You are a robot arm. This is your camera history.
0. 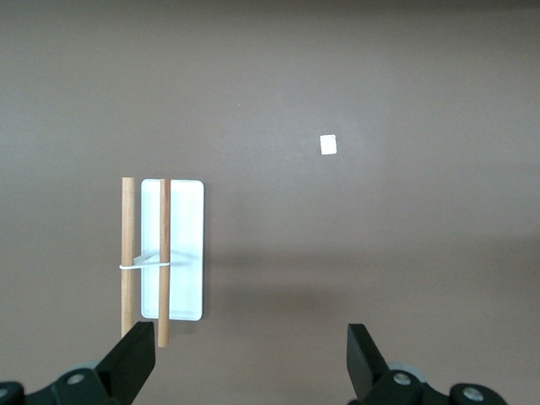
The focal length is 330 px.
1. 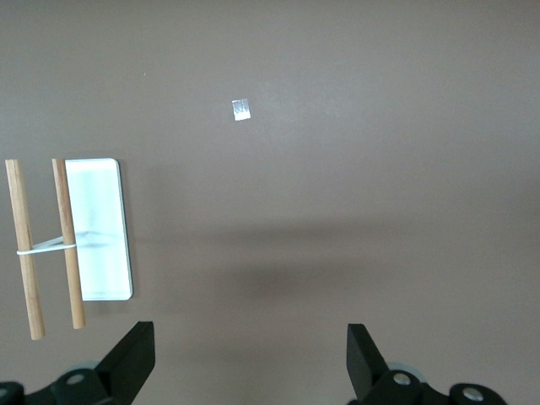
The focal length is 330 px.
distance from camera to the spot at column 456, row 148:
496 mm
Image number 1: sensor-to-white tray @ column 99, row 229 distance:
542 mm
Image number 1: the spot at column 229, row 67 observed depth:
497 mm
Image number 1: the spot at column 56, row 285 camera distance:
565 mm
